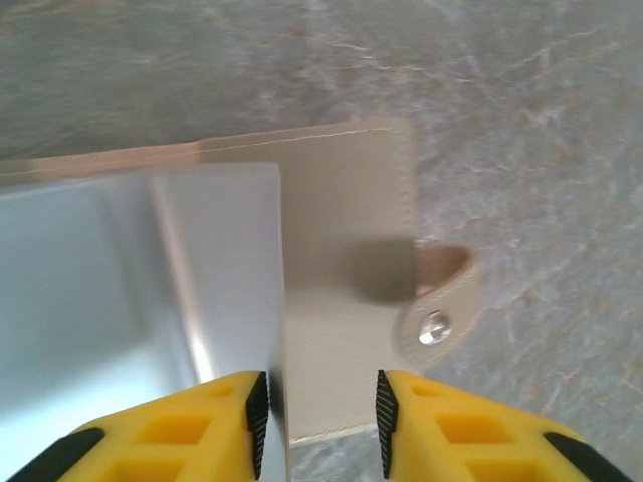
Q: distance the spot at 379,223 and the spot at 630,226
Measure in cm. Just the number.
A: 23.2
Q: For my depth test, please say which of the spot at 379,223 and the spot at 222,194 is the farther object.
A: spot at 379,223
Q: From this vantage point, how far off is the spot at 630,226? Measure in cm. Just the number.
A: 27.8
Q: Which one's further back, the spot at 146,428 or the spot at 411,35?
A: spot at 411,35
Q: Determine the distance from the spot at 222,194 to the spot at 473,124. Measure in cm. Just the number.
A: 12.1
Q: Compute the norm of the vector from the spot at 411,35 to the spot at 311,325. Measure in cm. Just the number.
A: 11.8
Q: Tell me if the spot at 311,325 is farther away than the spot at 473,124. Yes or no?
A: No
